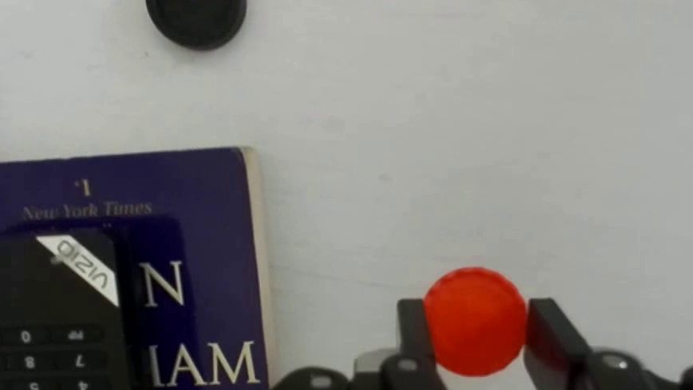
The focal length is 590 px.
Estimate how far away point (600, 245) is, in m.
0.203
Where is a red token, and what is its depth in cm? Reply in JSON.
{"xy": [472, 313], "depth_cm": 15.7}
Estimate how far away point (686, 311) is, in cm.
20.5
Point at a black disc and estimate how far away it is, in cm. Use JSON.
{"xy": [196, 9], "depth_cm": 19.3}
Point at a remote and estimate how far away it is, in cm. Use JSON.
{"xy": [30, 382], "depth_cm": 16.2}
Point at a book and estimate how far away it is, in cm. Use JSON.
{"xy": [209, 318], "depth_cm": 18.3}
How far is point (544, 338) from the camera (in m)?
0.153
